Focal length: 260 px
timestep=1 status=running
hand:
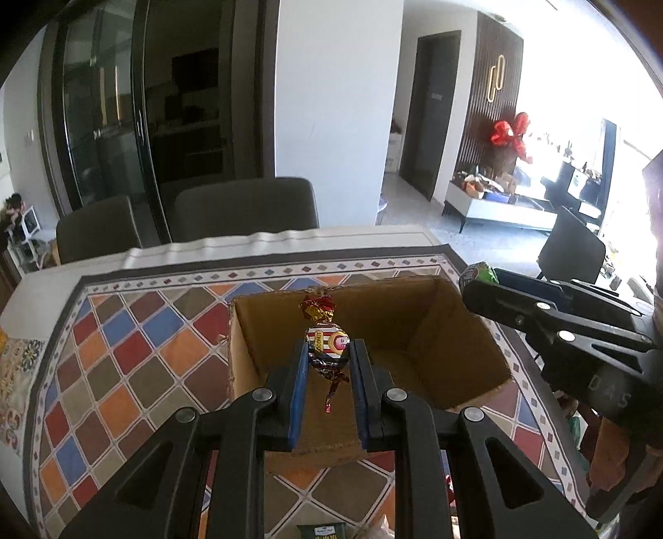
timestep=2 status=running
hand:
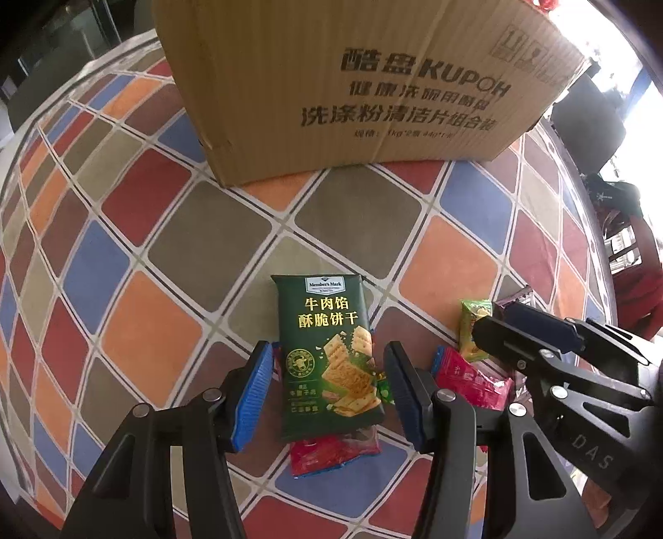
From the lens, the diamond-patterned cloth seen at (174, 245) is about 14 centimetres away.
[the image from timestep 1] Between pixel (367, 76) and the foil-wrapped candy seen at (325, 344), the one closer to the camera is the foil-wrapped candy seen at (325, 344).
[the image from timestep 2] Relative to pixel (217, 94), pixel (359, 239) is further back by 8 centimetres.
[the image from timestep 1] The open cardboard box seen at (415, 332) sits 33 centimetres from the camera.
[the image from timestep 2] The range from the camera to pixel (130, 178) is 15 centimetres.
